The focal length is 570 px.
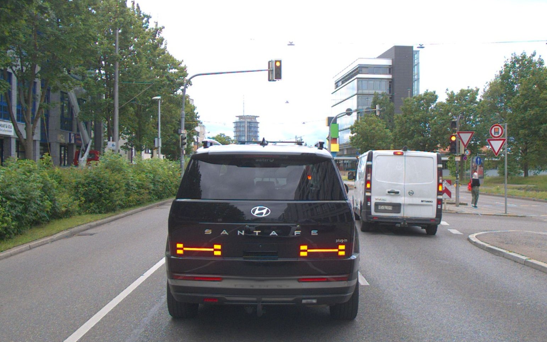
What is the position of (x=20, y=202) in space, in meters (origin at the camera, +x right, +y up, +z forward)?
(-5.46, -0.64, 12.47)

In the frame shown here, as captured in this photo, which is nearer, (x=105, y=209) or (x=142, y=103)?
(x=105, y=209)

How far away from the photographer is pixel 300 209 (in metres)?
4.83

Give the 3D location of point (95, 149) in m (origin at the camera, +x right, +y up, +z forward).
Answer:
(-16.64, 1.89, 53.90)

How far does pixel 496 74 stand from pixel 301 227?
6493cm

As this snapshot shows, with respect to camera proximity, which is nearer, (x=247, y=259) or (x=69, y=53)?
(x=247, y=259)

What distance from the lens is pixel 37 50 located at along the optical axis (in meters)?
27.2

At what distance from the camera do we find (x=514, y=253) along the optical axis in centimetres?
998

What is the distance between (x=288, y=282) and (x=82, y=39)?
25.2m

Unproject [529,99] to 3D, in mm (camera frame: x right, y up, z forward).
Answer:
(20115, 5350, 44691)

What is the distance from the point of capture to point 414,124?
67.3 m

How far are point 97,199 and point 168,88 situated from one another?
34040mm

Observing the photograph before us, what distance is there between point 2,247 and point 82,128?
3299cm

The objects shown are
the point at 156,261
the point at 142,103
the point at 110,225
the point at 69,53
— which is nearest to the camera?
the point at 156,261

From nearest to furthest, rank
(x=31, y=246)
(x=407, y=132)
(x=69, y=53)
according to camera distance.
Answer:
(x=31, y=246) → (x=69, y=53) → (x=407, y=132)

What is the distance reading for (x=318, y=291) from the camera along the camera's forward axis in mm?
4953

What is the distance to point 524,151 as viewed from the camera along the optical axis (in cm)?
6333

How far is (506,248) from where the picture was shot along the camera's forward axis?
34.8 feet

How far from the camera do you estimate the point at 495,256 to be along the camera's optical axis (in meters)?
10.2

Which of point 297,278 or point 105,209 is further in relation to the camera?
point 105,209

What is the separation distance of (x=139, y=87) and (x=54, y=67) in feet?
48.7

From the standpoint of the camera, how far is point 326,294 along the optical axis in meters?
4.93

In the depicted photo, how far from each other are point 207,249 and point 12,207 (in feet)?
28.1
